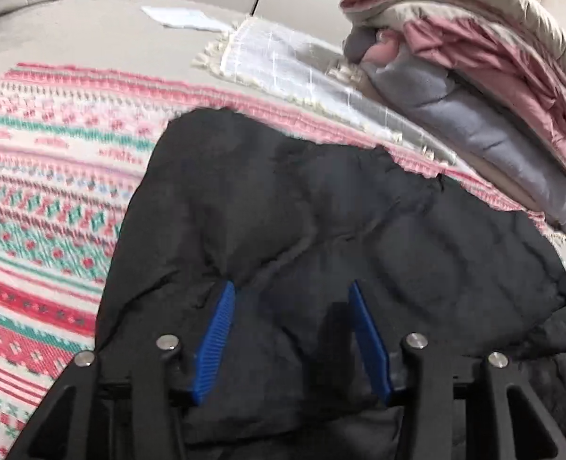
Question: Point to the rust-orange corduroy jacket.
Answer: Not in frame

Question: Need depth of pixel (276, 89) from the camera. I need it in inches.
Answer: Approximately 15.3 inches

